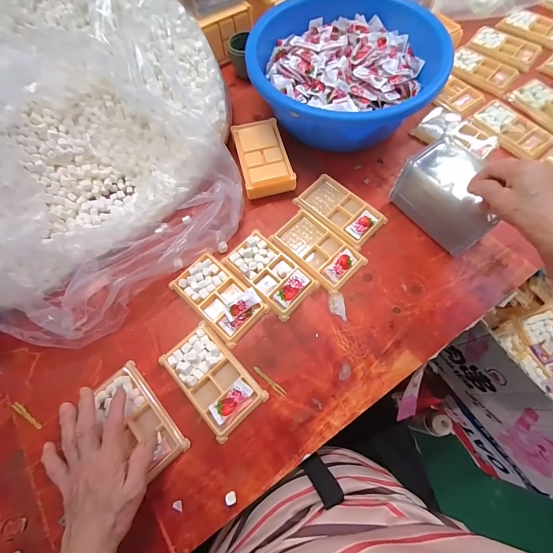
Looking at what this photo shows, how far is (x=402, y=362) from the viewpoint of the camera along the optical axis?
1.316 ft

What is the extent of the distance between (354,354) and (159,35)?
0.57 metres

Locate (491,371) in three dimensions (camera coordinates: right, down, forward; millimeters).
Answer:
(425, 188, 582)

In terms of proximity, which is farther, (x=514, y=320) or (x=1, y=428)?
(x=514, y=320)

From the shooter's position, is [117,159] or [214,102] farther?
[117,159]

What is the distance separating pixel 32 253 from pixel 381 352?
49.8cm

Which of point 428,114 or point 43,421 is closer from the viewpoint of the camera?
point 43,421

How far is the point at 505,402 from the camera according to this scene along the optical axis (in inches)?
23.26

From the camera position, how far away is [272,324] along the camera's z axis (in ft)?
1.40

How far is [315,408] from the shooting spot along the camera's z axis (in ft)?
1.26

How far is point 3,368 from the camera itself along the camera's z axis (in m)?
0.42

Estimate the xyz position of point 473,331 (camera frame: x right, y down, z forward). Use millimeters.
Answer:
(378, 107, 567)

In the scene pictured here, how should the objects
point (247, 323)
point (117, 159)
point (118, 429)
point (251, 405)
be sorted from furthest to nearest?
point (117, 159), point (247, 323), point (251, 405), point (118, 429)

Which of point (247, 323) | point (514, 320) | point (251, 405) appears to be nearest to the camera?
point (251, 405)

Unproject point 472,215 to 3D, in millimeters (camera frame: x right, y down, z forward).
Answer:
(255, -79, 382)

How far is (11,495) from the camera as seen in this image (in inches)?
14.49

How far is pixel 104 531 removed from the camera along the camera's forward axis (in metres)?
0.29

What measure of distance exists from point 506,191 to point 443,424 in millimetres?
694

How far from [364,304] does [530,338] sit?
0.41 meters

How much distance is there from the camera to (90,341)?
43.0cm

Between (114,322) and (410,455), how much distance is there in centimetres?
51.6

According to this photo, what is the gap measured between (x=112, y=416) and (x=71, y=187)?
1.276ft

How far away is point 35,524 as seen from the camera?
0.36 m
